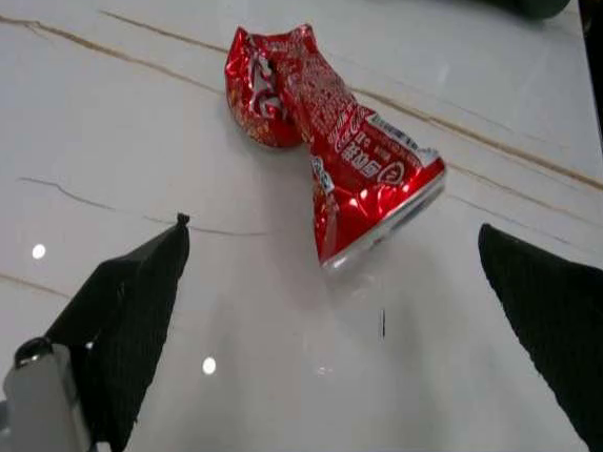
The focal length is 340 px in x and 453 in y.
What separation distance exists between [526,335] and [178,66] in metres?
0.20

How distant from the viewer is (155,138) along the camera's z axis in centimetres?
17.7

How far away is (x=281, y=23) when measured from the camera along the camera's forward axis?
0.818 ft

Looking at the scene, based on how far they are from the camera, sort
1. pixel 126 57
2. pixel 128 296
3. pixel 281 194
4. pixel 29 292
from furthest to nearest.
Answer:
pixel 126 57
pixel 281 194
pixel 29 292
pixel 128 296

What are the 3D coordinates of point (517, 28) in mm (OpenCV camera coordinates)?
(194, -133, 304)

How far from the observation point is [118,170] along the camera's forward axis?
0.534 ft

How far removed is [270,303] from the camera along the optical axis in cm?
14.2

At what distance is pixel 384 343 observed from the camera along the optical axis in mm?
140

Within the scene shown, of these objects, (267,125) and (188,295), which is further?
(267,125)

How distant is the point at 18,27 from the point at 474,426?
0.950 ft

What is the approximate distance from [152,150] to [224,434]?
0.366 ft

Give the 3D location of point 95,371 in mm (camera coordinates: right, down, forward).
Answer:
(-40, 21, 66)

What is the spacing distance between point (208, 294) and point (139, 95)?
0.11m

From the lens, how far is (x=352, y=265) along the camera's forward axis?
6.16 inches

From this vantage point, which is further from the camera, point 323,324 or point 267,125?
point 267,125

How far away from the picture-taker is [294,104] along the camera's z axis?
6.22 inches

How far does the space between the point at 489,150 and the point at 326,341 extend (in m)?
0.15

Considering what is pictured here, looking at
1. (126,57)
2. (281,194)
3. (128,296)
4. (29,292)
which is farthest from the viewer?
(126,57)

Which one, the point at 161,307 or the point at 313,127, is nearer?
the point at 161,307

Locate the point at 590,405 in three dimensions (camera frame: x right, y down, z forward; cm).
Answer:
(6.6, 3.1, 7.7)

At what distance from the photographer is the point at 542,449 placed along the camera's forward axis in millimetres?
130

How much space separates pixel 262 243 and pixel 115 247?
0.205 ft

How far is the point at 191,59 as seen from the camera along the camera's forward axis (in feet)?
0.70
